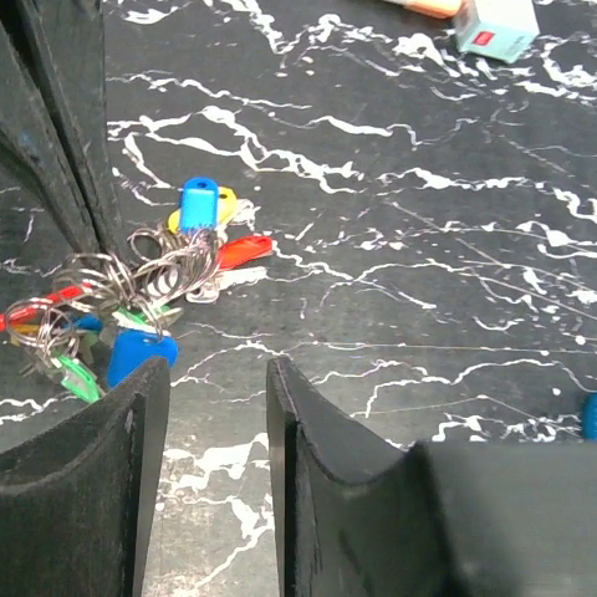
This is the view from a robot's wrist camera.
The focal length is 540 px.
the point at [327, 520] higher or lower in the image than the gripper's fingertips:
Lower.
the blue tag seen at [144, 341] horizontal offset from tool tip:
Left: 2.6 centimetres.
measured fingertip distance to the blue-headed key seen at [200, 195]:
15.5 centimetres.
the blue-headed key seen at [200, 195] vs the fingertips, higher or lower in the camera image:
Higher.
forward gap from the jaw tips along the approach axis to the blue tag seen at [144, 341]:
2.7 centimetres.
